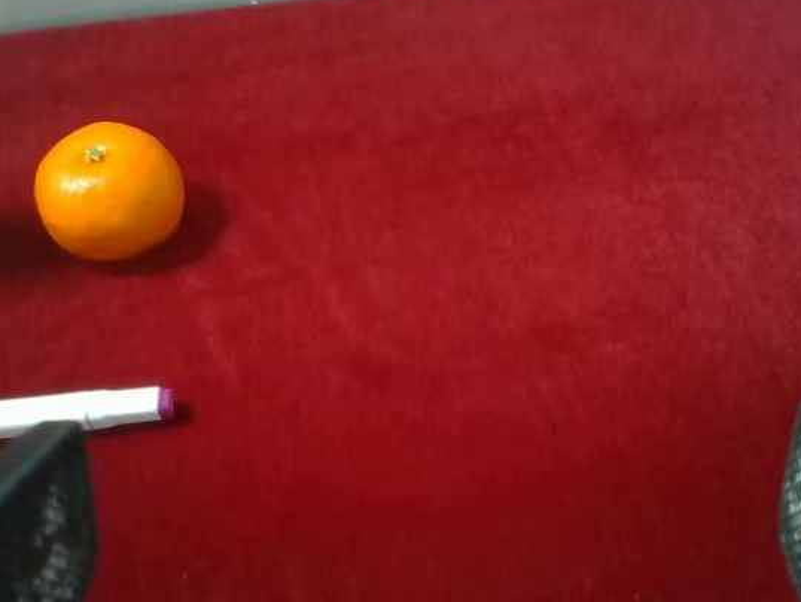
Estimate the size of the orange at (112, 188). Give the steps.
Physical span: about 7.2 cm
Endpoints: (45, 222), (173, 159)
Apparent span = sqrt((173 - 45)^2 + (222 - 159)^2) = 143 px
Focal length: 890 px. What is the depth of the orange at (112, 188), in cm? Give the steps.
Distance = focal length * physical span / apparent span = 890 * 7.2 / 143 = 44.8 cm
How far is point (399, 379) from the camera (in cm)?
43.5
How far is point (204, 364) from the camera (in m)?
0.44
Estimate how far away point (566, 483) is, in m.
0.40
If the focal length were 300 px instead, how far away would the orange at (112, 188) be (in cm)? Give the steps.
Distance = focal length * physical span / apparent span = 300 * 7.2 / 143 = 15.1 cm
